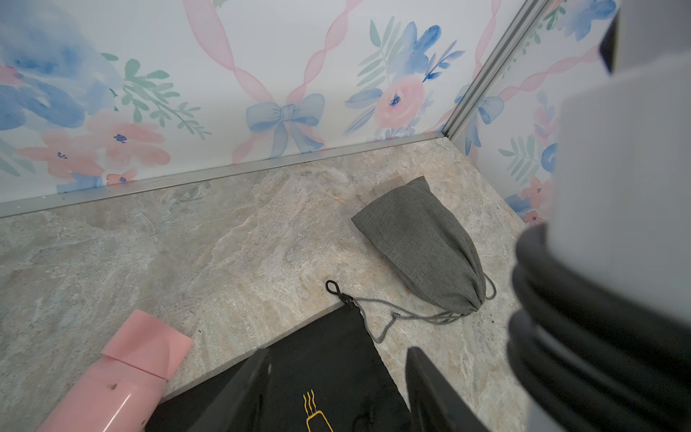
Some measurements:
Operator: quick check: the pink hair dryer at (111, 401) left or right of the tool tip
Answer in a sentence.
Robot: To bring the tool in line with the pink hair dryer at (111, 401), nudge it left.
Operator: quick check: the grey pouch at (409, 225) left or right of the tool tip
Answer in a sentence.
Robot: To bring the tool in line with the grey pouch at (409, 225), nudge it right.
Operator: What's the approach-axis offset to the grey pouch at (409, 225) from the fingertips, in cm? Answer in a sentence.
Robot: Measured along the approach axis, the fingertips are short of the grey pouch at (409, 225) by 27.5 centimeters.
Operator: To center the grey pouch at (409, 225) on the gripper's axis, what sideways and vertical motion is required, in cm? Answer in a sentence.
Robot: To center the grey pouch at (409, 225) on the tool axis, the gripper moves 10.9 centimeters to the right and 9.3 centimeters down.
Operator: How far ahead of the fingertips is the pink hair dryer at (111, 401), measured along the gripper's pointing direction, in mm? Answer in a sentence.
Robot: Along the tool axis, the pink hair dryer at (111, 401) sits beyond the tool tip by 48 millimeters.
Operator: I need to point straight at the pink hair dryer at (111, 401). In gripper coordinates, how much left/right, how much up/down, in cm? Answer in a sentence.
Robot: The alignment correction needed for the pink hair dryer at (111, 401) in the gripper's own frame is 18.2 centimeters to the left and 11.9 centimeters down.
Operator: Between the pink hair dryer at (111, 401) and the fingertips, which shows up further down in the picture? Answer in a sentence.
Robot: The pink hair dryer at (111, 401) is further down in the picture.
